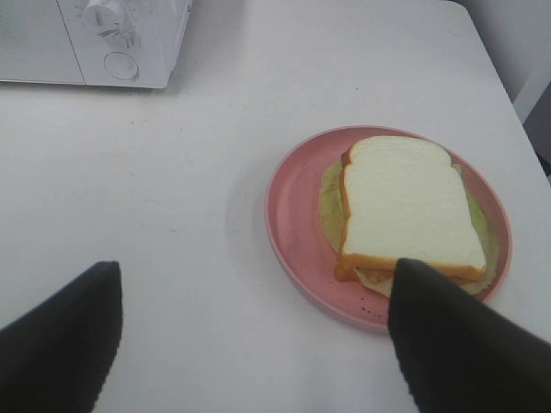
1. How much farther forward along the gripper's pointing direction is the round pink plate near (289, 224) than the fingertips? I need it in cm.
27.6 centimeters.
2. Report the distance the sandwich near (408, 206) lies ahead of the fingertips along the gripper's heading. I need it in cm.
24.1 centimeters.
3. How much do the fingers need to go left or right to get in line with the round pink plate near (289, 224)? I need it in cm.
3.6 centimeters to the right.
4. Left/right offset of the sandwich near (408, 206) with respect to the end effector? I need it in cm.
13.0 centimeters to the right.
